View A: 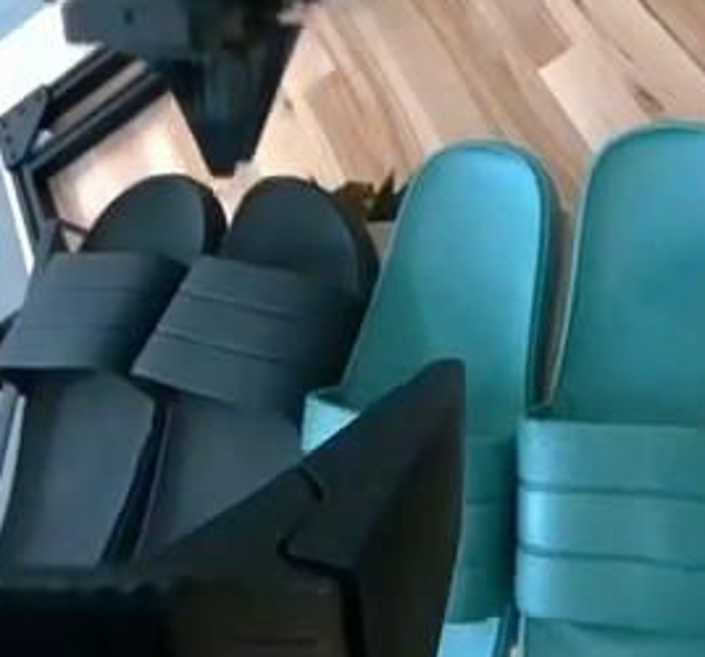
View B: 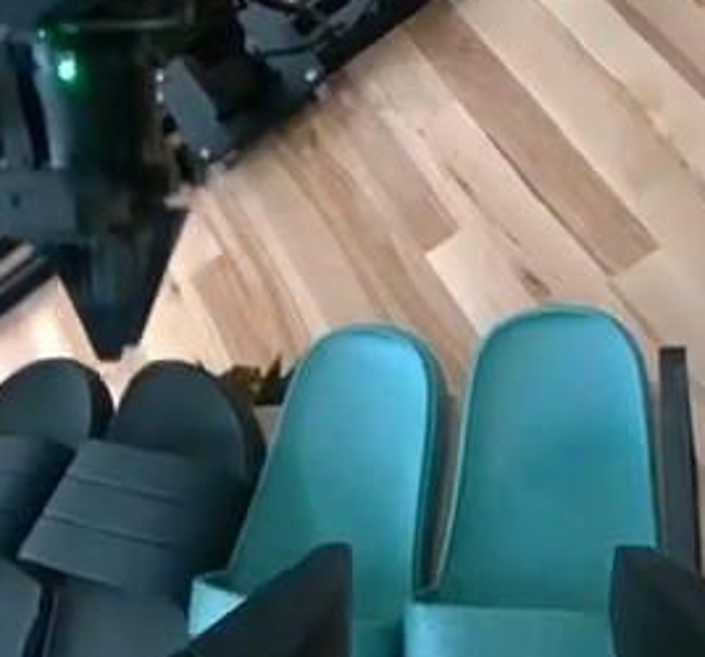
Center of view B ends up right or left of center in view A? right
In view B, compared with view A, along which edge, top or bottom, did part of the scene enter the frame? top
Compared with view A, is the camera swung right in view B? yes
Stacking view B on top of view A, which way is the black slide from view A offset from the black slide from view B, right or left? right
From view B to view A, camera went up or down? down
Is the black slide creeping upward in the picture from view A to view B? no
